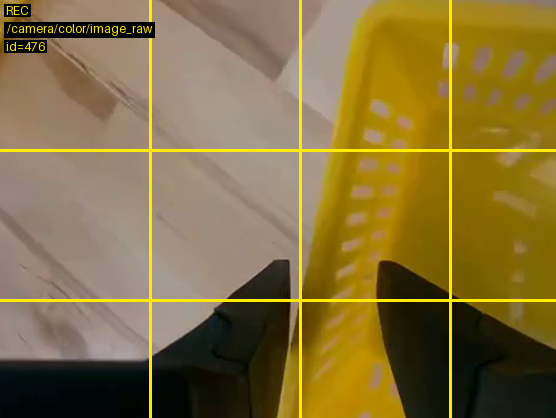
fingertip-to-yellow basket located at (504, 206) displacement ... 2.1 in to the right; 0.5 in up; 1.0 in forward
